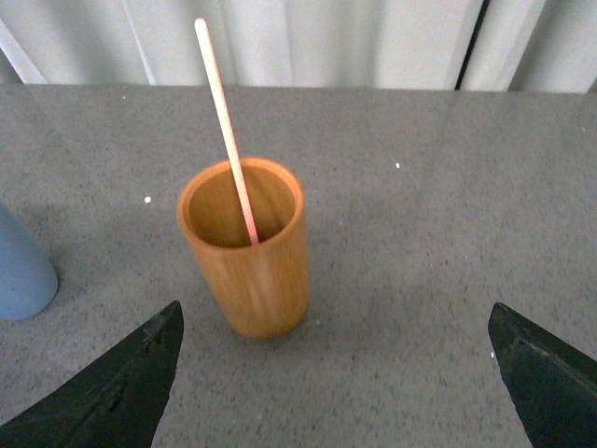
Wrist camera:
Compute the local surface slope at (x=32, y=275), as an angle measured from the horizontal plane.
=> around 82°
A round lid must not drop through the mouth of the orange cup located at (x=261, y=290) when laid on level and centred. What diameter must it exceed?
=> around 2.9 inches
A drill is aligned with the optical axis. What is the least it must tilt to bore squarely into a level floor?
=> around 38°
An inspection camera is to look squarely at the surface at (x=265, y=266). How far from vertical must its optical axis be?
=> around 87°
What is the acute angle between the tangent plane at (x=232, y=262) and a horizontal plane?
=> around 89°
